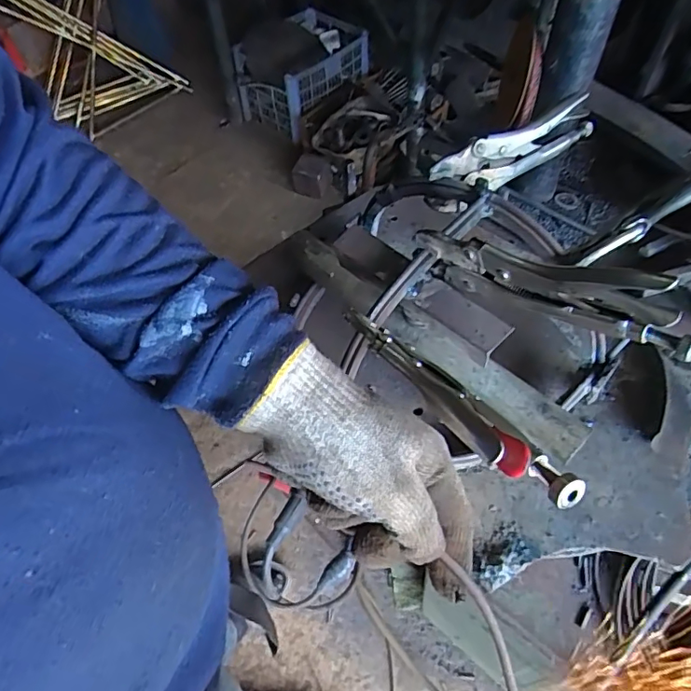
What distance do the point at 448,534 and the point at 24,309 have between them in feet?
0.80

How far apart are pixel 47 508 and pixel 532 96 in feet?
1.77

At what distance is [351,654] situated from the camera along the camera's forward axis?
1.07 meters

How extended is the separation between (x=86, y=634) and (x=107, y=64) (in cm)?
244.7

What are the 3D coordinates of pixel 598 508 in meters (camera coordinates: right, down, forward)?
(0.178, 0.114, 0.377)

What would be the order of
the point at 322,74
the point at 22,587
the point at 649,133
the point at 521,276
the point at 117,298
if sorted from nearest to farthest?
1. the point at 22,587
2. the point at 117,298
3. the point at 521,276
4. the point at 649,133
5. the point at 322,74

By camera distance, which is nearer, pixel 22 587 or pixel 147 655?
pixel 22 587

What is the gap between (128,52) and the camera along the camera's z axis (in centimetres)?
215.8

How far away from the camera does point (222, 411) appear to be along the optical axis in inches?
11.25

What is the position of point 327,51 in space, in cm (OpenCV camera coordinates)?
(-6.9, -116.2, 211.0)

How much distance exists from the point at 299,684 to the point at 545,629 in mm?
616

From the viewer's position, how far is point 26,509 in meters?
0.19

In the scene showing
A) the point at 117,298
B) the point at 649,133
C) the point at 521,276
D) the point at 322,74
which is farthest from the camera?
the point at 322,74

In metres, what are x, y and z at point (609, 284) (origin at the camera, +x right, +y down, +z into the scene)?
(0.138, -0.032, 0.278)

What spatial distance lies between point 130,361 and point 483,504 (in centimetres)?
25.3

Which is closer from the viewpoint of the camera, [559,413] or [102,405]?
[102,405]

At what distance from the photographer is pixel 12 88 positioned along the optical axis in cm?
26.7

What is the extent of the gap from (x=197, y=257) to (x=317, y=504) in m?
0.15

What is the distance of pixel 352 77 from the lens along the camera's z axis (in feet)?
6.75

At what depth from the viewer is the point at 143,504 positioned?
0.25m

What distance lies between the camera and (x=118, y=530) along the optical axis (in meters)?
0.23

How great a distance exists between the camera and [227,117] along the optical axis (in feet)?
6.78

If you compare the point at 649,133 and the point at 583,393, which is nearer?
the point at 583,393
